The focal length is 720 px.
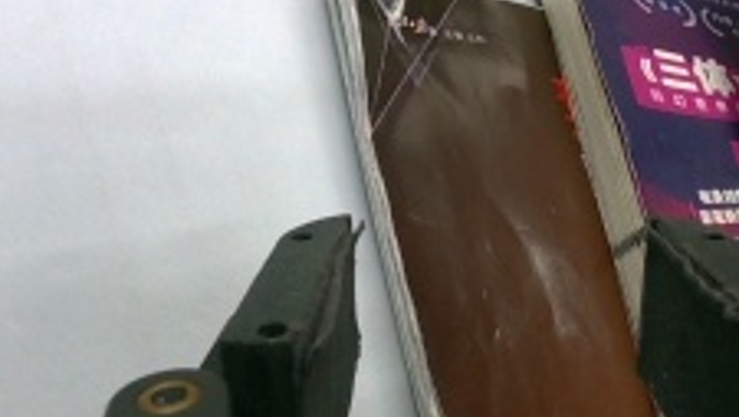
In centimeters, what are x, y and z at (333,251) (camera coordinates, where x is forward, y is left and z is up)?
(9.2, 0.4, -0.5)

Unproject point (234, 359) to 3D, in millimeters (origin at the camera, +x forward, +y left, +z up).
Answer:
(70, 13, -15)

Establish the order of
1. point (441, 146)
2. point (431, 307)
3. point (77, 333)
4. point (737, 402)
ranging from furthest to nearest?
1. point (441, 146)
2. point (431, 307)
3. point (77, 333)
4. point (737, 402)

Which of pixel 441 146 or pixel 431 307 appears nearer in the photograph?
pixel 431 307

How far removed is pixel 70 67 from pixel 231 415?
0.405 feet

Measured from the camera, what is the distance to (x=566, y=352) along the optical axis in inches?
6.43

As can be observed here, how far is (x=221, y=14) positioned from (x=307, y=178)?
53 mm

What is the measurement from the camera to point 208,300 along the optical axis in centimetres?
14.8

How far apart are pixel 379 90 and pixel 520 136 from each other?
0.139ft

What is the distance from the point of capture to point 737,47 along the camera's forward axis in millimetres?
236

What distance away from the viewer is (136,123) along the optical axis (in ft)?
0.54

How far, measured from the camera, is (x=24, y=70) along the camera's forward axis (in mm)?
163

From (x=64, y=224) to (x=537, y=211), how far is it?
0.11 metres

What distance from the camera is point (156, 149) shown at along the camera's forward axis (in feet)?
0.53

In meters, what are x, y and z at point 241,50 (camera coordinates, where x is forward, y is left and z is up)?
(0.187, 0.032, 0.040)

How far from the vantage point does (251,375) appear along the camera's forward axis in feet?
0.23

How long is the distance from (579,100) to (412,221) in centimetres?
7.2

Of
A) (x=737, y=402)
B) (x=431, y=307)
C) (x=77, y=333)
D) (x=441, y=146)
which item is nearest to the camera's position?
(x=737, y=402)

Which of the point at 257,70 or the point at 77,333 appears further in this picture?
the point at 257,70

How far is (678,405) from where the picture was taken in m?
0.09

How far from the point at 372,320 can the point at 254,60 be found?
0.07 m

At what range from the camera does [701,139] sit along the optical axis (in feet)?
0.66
